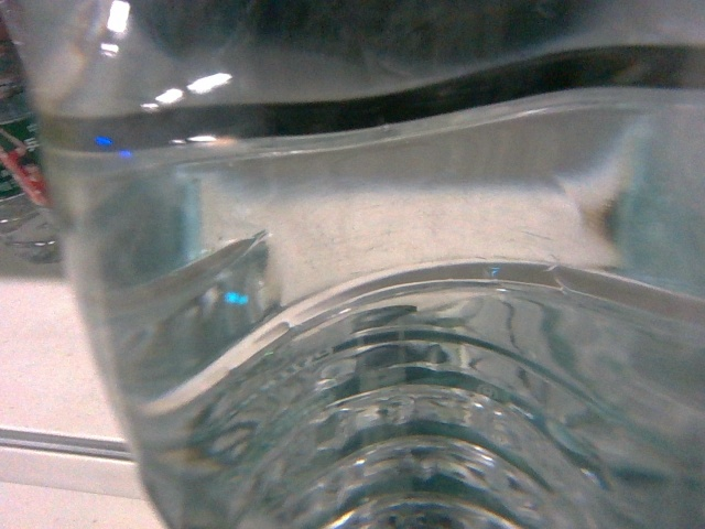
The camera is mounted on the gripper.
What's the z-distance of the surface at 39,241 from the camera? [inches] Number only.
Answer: 10.8
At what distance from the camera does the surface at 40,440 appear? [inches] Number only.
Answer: 8.4
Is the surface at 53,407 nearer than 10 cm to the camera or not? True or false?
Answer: false
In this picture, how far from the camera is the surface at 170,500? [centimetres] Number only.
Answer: 19.1
